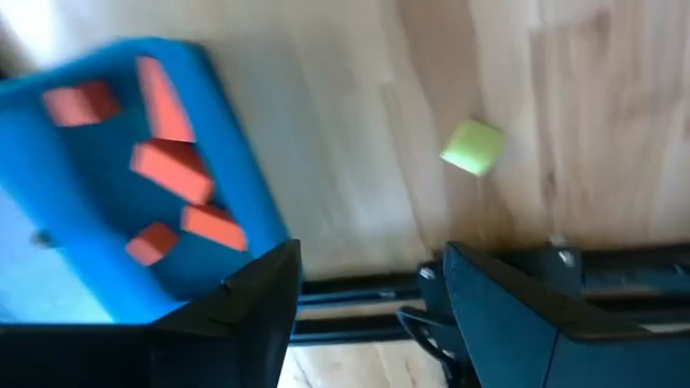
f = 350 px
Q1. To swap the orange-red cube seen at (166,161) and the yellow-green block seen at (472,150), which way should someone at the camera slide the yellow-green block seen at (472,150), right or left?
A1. left

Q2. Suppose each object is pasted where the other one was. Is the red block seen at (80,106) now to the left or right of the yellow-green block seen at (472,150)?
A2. right

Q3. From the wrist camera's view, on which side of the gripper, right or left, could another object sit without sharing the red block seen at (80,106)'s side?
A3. right

